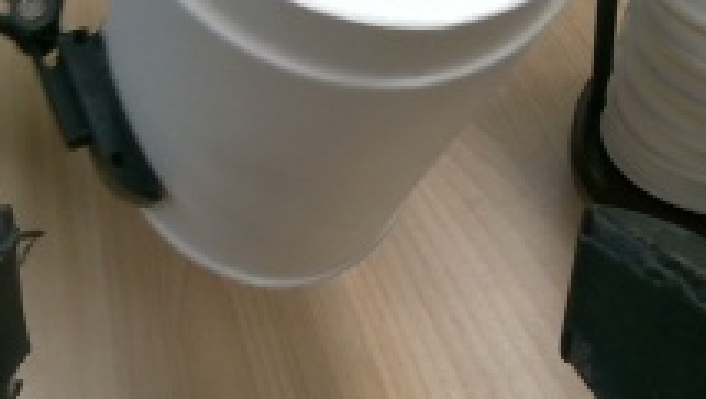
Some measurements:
3D distance between the spot at pixel column 11, row 93 and the spot at pixel column 90, row 1: 2.9 inches.
the spot at pixel column 90, row 1 or the spot at pixel column 41, row 291 farther away: The spot at pixel column 90, row 1.
the spot at pixel column 153, row 265 depth from viewpoint: 10.8 inches.
